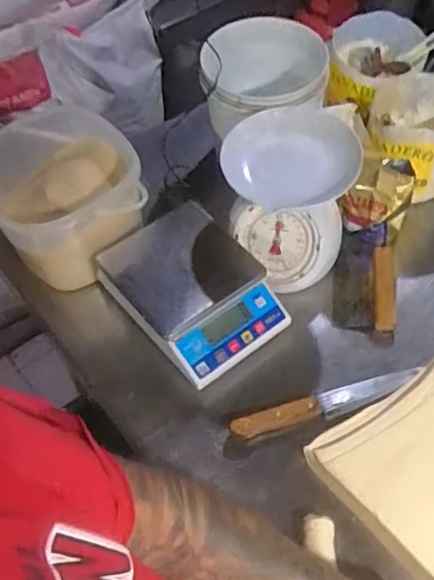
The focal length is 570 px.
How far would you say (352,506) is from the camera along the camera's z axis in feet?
2.21

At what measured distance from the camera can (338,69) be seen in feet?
3.33

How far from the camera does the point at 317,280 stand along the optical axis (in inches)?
34.69

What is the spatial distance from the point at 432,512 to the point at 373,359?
0.23 meters

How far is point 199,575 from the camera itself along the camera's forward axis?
44.1cm

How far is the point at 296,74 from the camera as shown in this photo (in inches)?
39.54

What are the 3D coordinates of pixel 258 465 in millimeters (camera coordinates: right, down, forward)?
(55, 235, 733)

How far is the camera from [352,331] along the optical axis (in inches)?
33.32

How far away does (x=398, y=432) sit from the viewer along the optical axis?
2.369ft

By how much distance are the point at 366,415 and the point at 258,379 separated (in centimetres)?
16.0

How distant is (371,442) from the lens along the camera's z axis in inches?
28.25

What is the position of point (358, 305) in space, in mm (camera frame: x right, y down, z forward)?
(220, 26, 870)

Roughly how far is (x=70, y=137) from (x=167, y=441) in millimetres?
490

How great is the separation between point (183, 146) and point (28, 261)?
1.213ft

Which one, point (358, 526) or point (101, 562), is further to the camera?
point (358, 526)

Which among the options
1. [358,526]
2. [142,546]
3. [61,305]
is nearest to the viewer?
[142,546]

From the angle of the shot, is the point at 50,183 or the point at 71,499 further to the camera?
the point at 50,183

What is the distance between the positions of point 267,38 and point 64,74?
3.034ft

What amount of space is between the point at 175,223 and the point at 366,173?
29.5 cm

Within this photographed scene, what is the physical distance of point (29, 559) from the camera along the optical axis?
0.921ft

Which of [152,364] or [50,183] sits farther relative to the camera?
[50,183]

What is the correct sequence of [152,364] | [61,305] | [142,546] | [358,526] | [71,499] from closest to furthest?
[71,499] < [142,546] < [358,526] < [152,364] < [61,305]

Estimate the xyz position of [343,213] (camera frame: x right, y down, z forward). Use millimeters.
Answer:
(202, -117, 913)
